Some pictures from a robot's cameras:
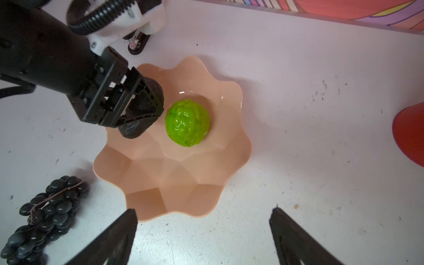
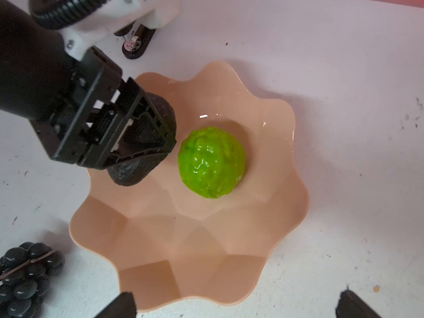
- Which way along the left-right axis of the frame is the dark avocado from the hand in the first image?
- left
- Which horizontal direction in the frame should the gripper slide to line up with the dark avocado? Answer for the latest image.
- left
